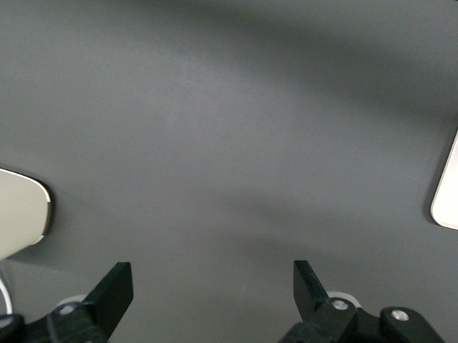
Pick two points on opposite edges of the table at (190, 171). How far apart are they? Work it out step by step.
Real size ≈ 81.0 cm
Edges: (17, 171), (441, 171)
Apparent size = 441 - 17 = 424 px
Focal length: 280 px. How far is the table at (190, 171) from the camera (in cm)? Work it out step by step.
Depth = focal length × real size / apparent size = 280 × 81.0 / 424 = 53.5 cm
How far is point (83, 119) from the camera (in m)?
0.518
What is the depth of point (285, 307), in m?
0.561
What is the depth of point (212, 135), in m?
0.514
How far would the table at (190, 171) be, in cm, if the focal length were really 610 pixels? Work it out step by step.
Depth = focal length × real size / apparent size = 610 × 81.0 / 424 = 116.5 cm
